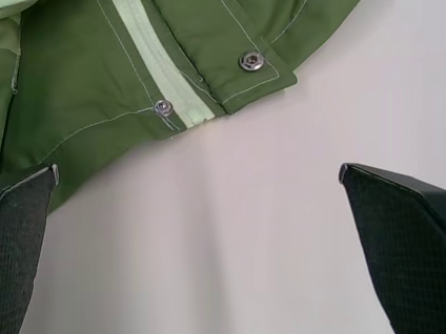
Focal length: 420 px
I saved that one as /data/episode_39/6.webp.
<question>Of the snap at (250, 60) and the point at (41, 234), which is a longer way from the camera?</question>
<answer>The snap at (250, 60)</answer>
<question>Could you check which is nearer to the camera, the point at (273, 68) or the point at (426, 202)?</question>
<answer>The point at (426, 202)</answer>
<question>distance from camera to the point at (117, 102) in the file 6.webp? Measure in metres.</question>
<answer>~0.195m</answer>
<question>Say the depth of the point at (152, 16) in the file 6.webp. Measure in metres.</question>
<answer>~0.209m</answer>
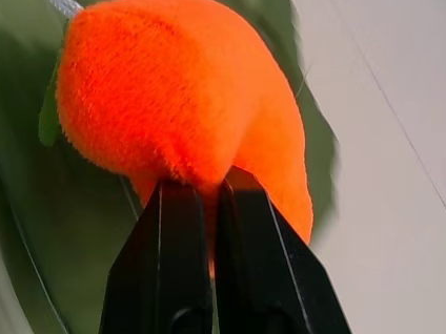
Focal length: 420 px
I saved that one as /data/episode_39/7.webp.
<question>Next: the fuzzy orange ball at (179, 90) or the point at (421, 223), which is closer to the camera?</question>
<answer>The fuzzy orange ball at (179, 90)</answer>
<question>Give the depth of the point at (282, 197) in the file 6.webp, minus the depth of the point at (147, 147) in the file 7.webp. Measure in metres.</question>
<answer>0.120m</answer>
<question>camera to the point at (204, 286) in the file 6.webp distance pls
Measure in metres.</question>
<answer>~0.188m</answer>
